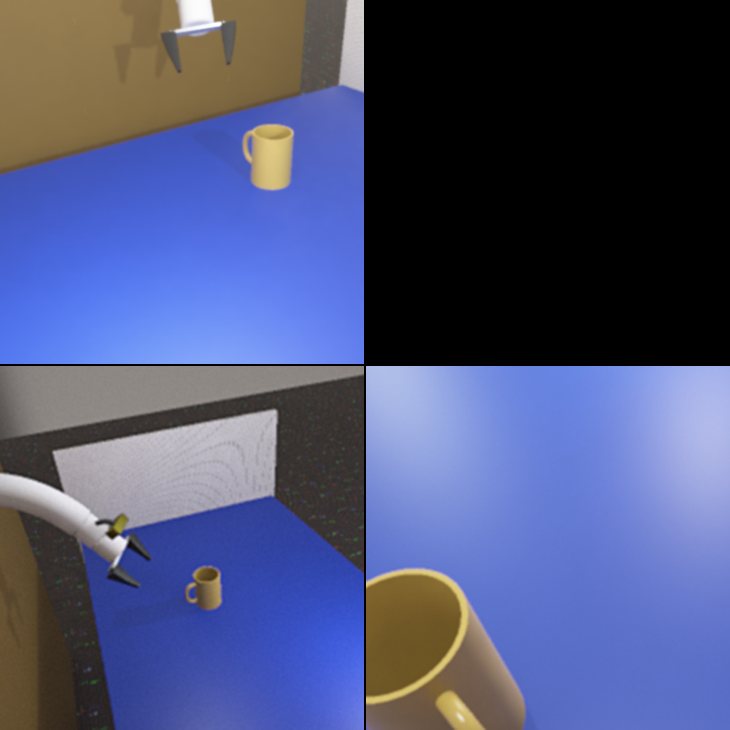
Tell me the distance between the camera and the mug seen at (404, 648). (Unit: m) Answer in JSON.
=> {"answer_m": 0.36}
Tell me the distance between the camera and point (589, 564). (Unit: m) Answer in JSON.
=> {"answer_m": 0.44}
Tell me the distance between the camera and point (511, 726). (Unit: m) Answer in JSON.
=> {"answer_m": 0.35}
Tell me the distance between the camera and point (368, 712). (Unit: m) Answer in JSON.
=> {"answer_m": 0.29}
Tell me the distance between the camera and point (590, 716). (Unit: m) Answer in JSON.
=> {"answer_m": 0.36}
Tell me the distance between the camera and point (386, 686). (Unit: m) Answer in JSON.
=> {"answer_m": 0.36}
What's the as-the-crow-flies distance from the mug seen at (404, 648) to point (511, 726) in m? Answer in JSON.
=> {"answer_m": 0.08}
